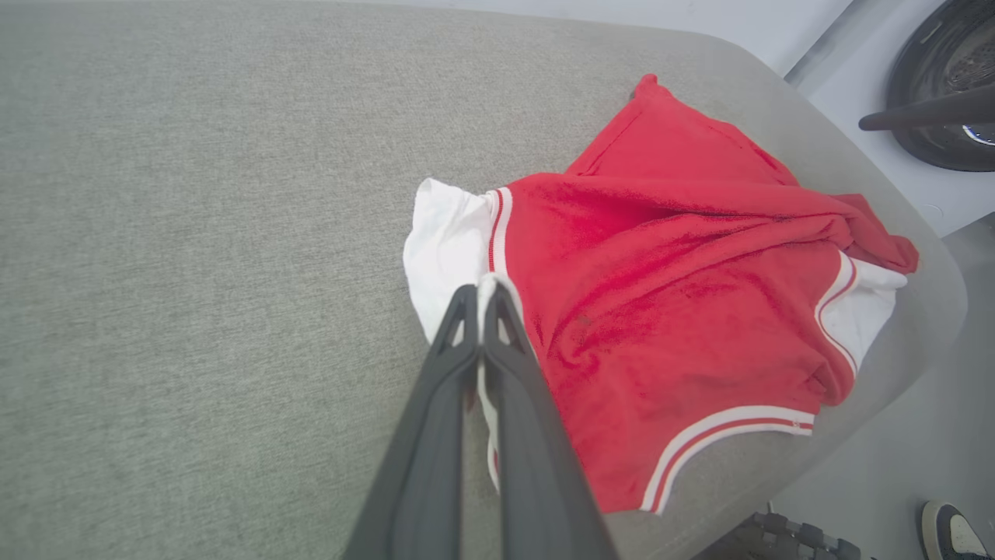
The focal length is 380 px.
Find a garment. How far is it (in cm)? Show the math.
Position in the image: (661, 311)
Opposite edges: (548, 173), (812, 429)
Span in pixels = sqrt((812 - 548)^2 + (429 - 173)^2) = 368 px
True span ≈ 23.8 cm
Distance from the camera = focal length * true span / span in pixels = 380 * 23.8 / 368 = 24.6 cm
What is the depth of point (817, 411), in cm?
24.4
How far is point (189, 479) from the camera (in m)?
0.144
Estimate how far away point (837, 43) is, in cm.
89.8
